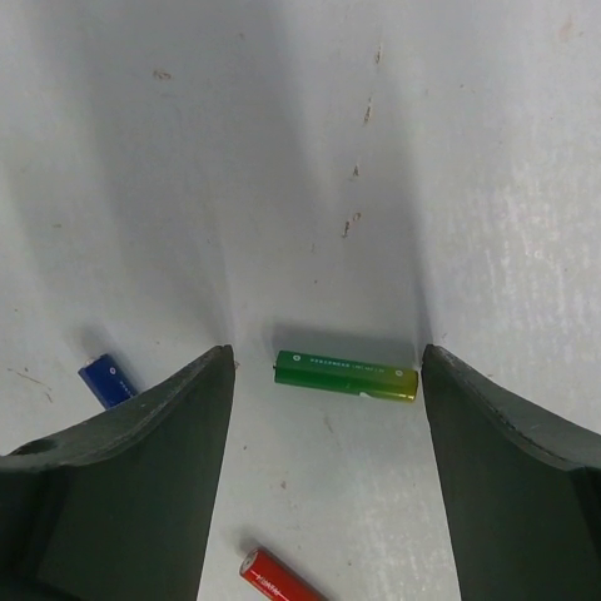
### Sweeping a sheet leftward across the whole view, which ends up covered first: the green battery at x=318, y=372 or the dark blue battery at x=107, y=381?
the green battery

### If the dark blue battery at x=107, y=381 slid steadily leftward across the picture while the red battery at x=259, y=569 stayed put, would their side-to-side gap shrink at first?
no

